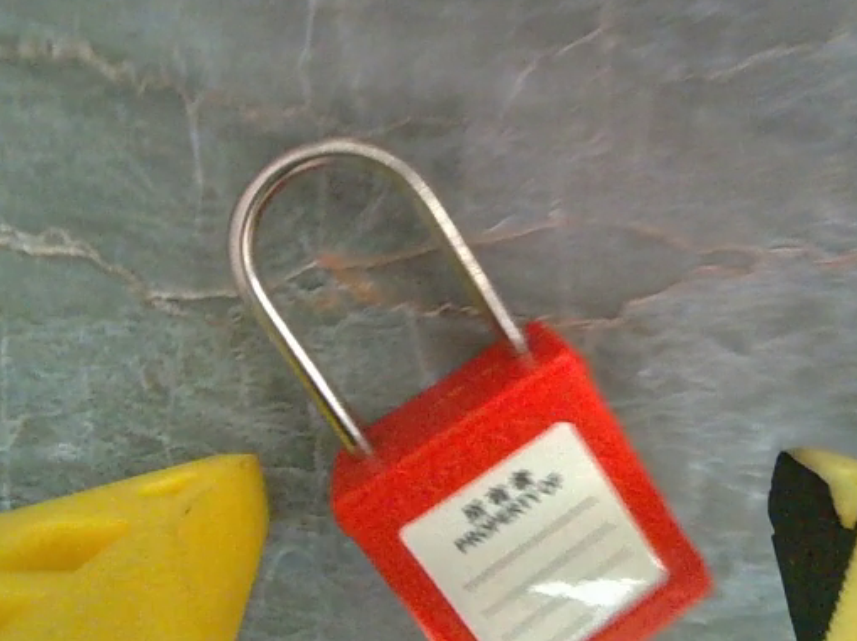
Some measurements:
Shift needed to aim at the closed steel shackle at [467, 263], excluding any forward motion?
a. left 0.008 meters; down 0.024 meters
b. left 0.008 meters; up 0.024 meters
b

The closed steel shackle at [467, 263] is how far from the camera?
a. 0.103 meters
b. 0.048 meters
a

